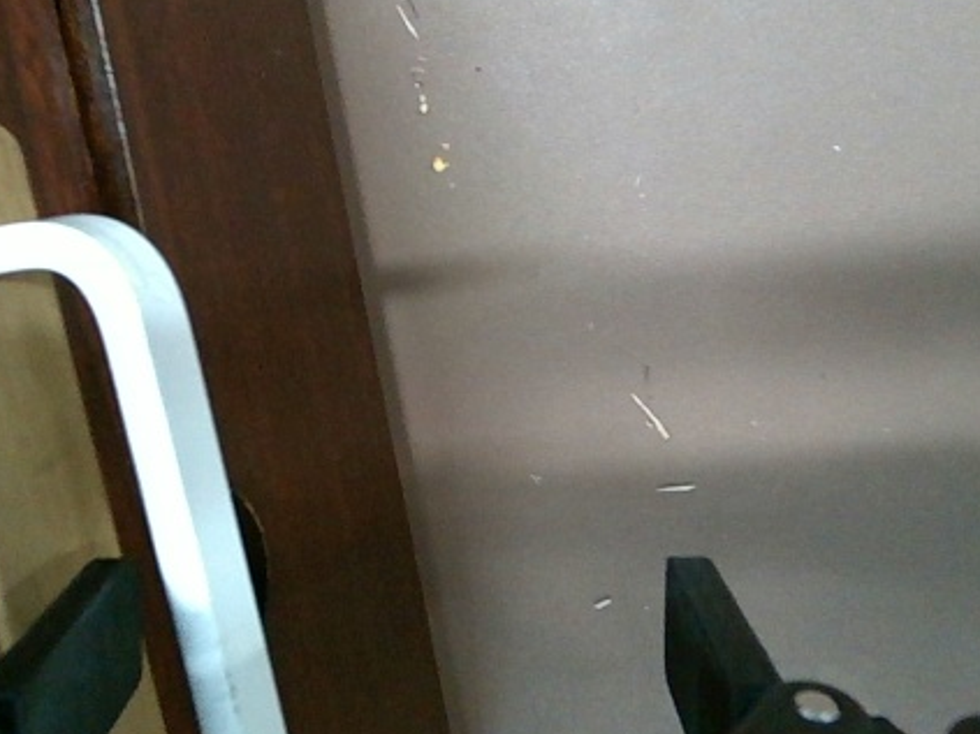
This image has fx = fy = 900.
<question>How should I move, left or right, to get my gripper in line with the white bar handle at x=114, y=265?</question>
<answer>Left!</answer>
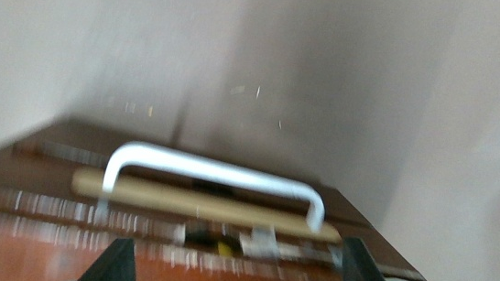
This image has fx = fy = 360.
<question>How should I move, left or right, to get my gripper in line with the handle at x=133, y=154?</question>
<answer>Left!</answer>
